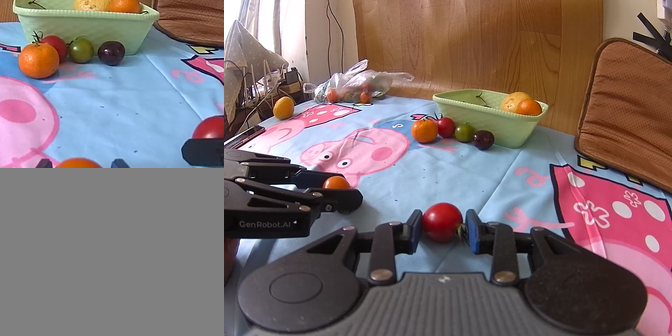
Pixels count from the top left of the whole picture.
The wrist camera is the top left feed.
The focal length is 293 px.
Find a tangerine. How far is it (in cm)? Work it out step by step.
Pixel: (38, 62)
Edges: (18, 60), (60, 60)
Size in pixels = 60 - 18 = 42 px
Physical size ~ 3.9 cm
Depth = focal length * physical size / size in pixels = 293 * 3.9 / 42 = 27.2 cm
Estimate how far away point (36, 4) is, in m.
0.427
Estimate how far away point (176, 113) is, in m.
0.238
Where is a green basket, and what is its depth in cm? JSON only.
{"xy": [85, 25], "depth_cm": 30.5}
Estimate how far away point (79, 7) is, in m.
0.404
